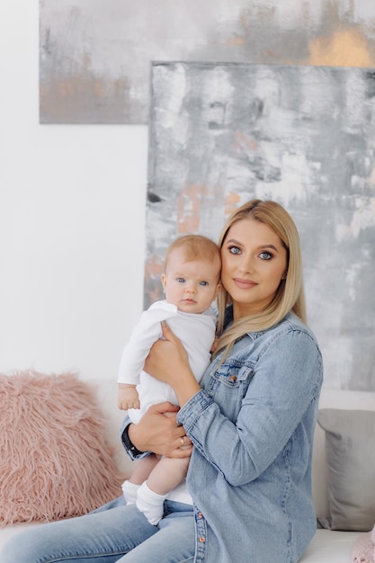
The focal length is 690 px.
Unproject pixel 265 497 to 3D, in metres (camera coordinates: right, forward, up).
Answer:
(0.19, 1.69, -0.53)

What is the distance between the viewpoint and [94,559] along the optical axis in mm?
1729

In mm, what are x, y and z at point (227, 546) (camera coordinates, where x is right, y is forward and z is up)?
(92, 1618, -618)

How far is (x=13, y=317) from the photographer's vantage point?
2875 millimetres

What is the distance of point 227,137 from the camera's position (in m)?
2.69

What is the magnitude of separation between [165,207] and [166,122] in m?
0.33

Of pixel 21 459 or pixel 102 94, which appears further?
pixel 102 94

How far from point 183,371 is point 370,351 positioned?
1205 mm

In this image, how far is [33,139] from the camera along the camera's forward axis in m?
2.81

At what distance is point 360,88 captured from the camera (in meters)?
2.63

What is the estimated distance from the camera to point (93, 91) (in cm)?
273

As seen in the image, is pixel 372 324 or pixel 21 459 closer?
pixel 21 459

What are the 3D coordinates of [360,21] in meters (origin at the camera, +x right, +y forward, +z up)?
(0.65, 2.62, 0.99)

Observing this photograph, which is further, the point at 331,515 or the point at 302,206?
the point at 302,206

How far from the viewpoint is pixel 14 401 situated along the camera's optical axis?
2262 millimetres

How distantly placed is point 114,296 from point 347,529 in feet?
4.15

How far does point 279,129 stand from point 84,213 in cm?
84

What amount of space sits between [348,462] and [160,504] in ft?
2.15

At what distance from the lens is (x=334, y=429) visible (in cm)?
215

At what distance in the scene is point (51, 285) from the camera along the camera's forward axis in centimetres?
285

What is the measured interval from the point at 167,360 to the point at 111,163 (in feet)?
4.11
